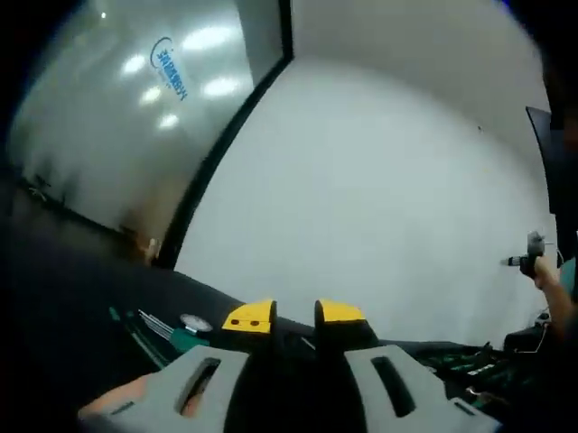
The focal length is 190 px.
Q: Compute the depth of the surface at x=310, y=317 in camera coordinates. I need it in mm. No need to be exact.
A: The depth is 580 mm.
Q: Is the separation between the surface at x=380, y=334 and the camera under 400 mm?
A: no
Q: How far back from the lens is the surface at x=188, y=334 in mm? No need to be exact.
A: I'd estimate 200 mm.
